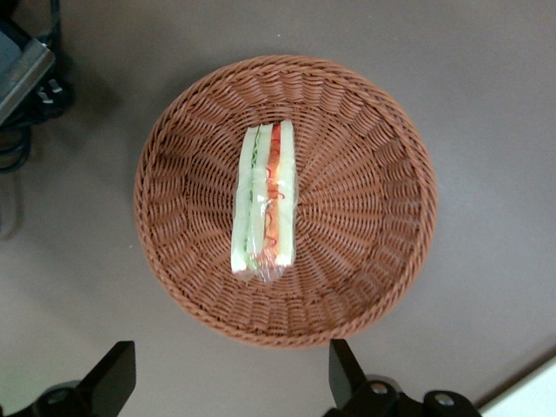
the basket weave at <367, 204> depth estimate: 0.36 meters
